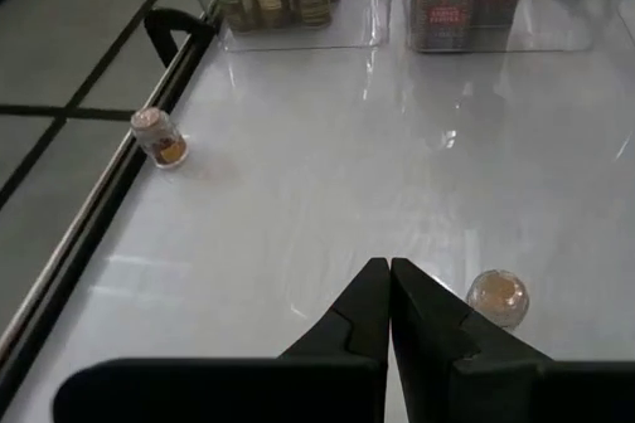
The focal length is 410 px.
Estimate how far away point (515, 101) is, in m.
0.446
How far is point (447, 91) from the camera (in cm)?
46.5
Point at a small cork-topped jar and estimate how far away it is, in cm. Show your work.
Location: (498, 298)
Edge pixels: (475, 279), (525, 313)
Span in pixels = √((525 - 475)² + (313 - 279)²) = 60 px
Actual span ≈ 3.8 cm
Distance from the camera = focal length × actual span / span in pixels = 410 × 3.8 / 60 = 26.0 cm
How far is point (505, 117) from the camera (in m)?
0.434
